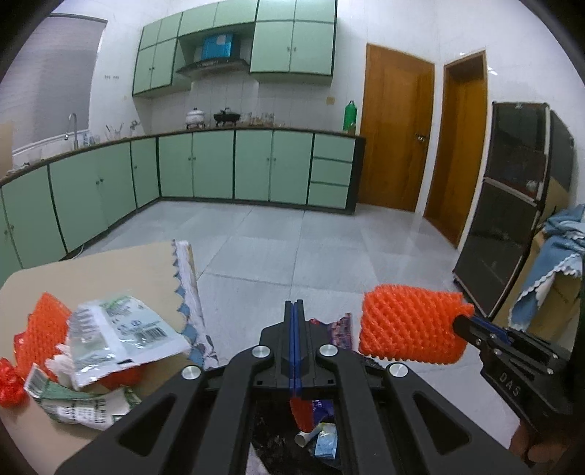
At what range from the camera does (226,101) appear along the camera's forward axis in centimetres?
204.6

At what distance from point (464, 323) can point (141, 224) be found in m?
2.084

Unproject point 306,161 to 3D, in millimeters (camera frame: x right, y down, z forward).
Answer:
(120, -767, 1866)

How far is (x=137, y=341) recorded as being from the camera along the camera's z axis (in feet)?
0.495

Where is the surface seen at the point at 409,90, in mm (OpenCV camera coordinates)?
(1302, -1770, 1780)

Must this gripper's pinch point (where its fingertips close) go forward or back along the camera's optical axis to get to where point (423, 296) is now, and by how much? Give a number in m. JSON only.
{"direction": "forward", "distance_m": 0.045}

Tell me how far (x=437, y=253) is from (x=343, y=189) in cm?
100.1

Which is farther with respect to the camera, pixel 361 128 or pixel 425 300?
pixel 361 128

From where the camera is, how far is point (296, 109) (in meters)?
2.059

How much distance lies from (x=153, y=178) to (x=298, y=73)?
1786 millimetres

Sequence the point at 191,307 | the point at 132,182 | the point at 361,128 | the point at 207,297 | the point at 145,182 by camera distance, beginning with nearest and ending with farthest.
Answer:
1. the point at 191,307
2. the point at 207,297
3. the point at 132,182
4. the point at 145,182
5. the point at 361,128

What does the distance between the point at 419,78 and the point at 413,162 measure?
3.494ft

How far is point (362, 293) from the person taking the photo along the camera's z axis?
108.4 cm

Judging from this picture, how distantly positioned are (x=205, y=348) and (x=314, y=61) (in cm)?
220.2

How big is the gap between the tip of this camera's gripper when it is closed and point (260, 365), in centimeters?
6.0

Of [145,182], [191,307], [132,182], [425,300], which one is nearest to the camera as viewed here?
[425,300]

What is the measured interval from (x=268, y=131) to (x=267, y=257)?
3.832 feet

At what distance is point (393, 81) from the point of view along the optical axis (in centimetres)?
176.1

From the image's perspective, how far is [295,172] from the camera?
1.923m

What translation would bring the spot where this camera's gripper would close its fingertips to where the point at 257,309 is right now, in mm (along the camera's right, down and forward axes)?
(-151, 231, 818)

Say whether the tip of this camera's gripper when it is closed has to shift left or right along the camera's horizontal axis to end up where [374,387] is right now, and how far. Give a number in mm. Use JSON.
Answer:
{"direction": "right", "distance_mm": 30}

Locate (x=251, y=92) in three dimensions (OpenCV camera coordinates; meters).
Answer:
(-0.447, -1.713, 1.993)

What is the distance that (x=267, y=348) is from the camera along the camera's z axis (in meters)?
0.079

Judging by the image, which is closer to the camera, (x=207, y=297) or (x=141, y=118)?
(x=207, y=297)

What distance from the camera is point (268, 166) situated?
1923mm

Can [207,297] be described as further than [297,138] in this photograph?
No

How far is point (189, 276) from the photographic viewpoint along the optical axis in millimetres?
308
